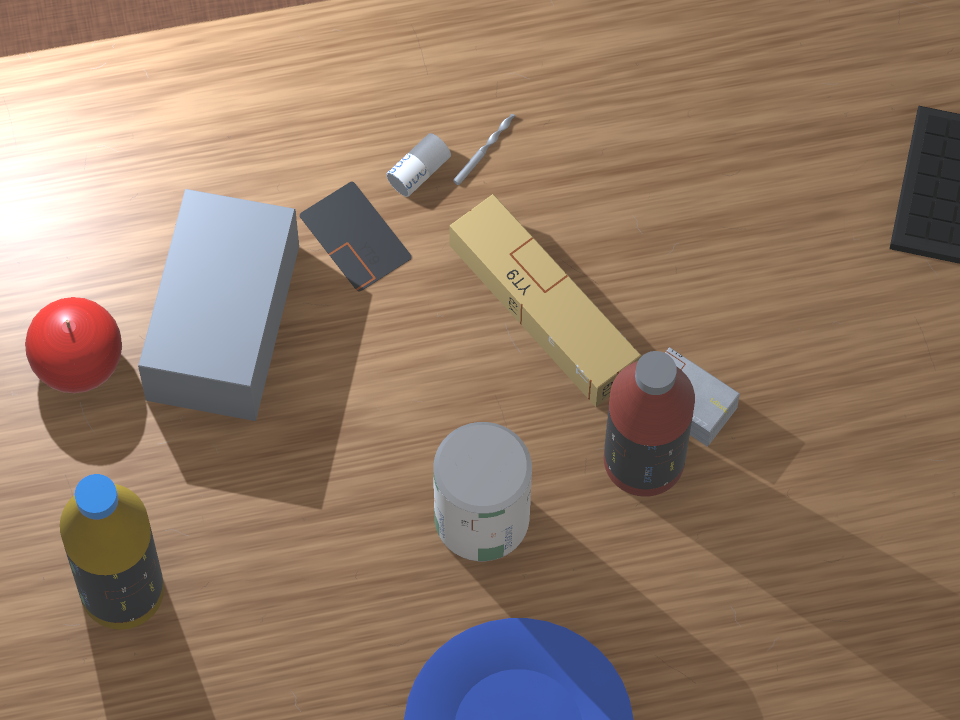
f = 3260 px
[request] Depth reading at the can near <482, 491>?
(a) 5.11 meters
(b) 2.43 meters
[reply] b
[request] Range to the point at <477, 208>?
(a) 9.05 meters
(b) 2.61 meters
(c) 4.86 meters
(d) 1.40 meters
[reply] b
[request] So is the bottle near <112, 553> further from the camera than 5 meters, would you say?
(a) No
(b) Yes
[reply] a
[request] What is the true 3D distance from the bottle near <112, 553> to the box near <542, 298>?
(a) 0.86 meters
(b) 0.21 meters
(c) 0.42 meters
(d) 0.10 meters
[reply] c
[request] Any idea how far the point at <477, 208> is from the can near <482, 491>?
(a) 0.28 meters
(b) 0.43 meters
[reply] a
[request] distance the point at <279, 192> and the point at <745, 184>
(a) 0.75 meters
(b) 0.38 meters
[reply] b
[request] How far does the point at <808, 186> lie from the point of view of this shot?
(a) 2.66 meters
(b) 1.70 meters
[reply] a
